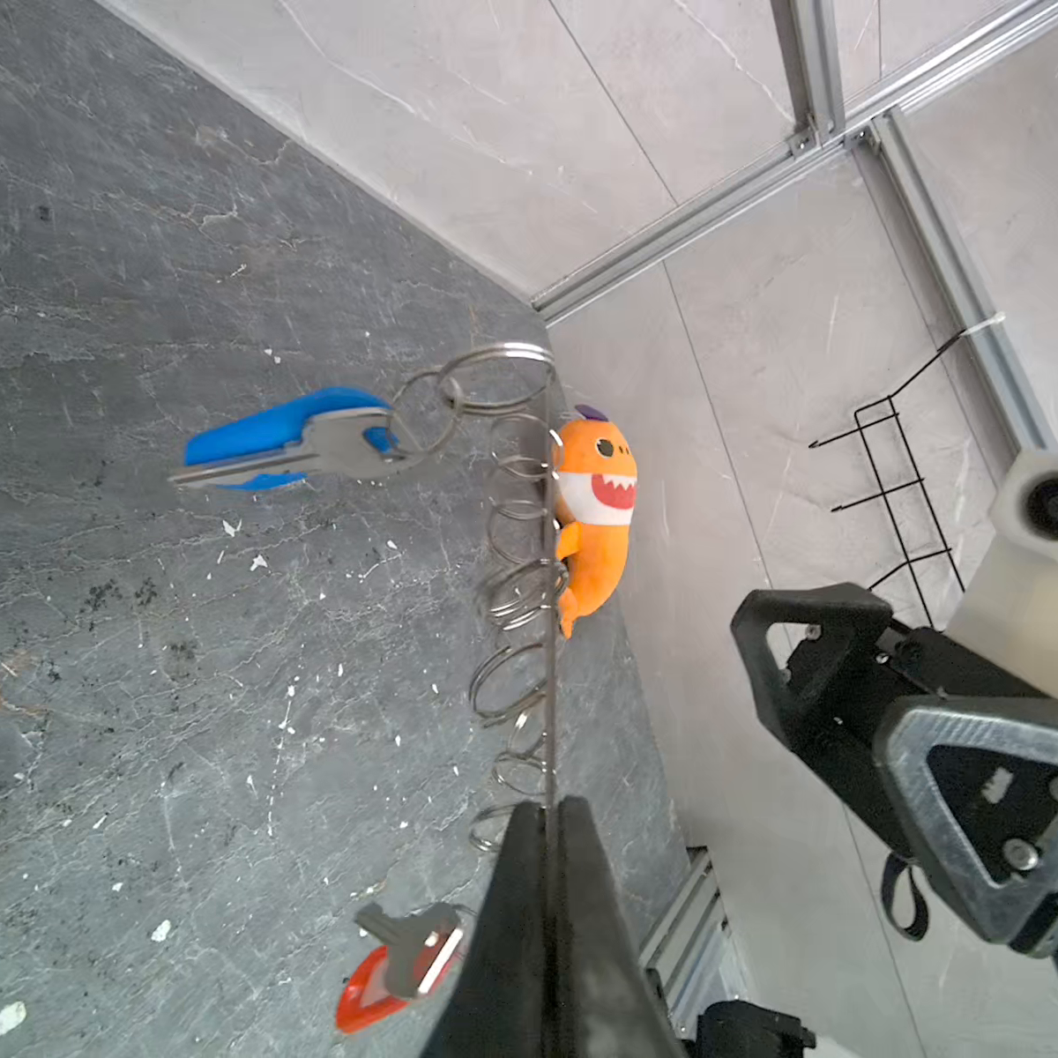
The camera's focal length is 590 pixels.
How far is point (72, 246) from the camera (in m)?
0.316
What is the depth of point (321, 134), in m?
0.532
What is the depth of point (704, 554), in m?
0.782
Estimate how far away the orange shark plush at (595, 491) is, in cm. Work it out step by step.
Actual span ~ 21.1 cm
Edge pixels: (589, 614), (600, 412)
Span in pixels = sqrt((600 - 589)**2 + (614 - 412)**2) = 202 px
Distance = focal length * actual span / span in pixels = 590 * 21.1 / 202 = 61.6 cm
